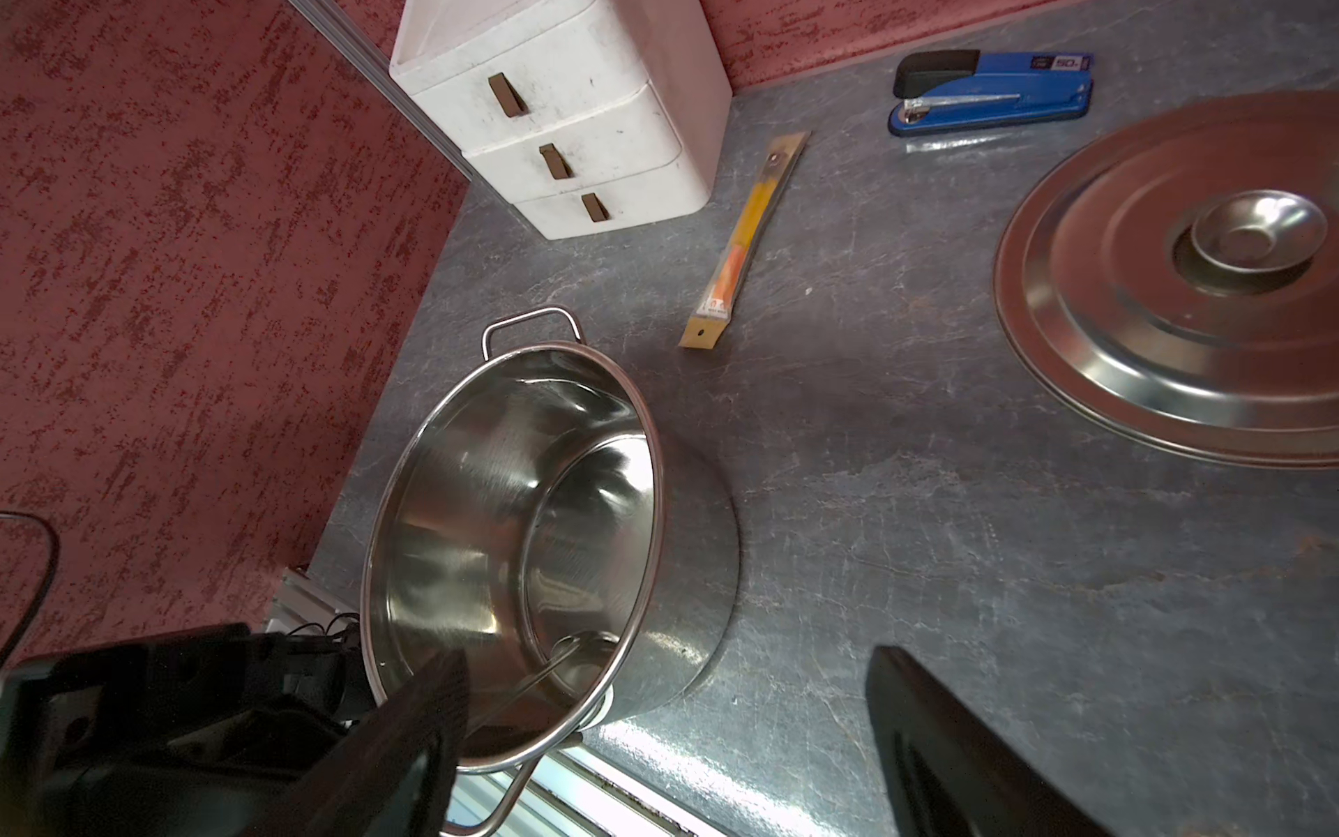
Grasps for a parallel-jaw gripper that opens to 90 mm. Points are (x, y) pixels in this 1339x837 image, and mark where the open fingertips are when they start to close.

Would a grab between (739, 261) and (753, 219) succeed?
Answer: No

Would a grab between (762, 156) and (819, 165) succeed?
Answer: No

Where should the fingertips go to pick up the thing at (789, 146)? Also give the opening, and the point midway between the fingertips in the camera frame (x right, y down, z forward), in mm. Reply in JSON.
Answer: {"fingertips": [[709, 257], [782, 235]], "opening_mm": 82, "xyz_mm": [91, -168, 509]}

